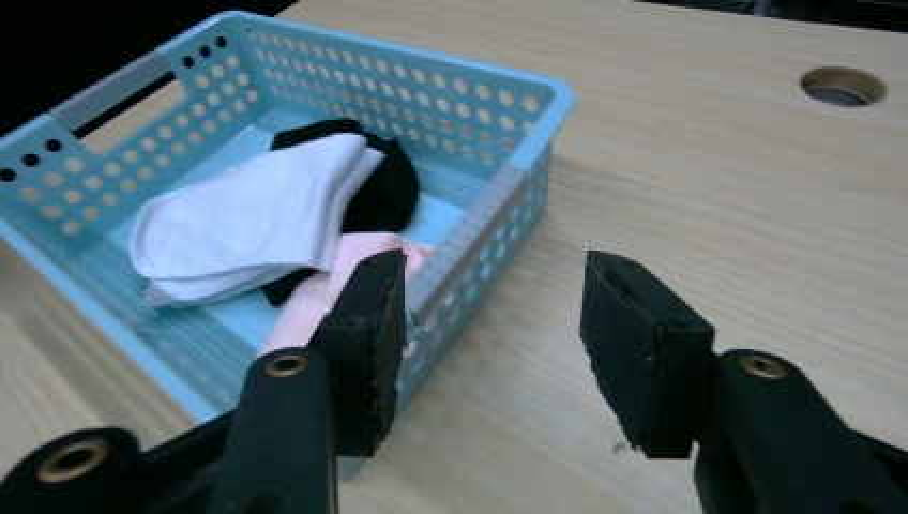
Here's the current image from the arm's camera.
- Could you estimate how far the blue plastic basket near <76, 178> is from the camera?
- Looking through the camera, the blue plastic basket near <76, 178> is about 30.6 cm away.
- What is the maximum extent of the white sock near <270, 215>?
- Measured along its longest side, the white sock near <270, 215> is about 14.2 cm.
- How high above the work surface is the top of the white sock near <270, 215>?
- Measured up from the work surface, the highest point of the white sock near <270, 215> is at 5.5 cm.
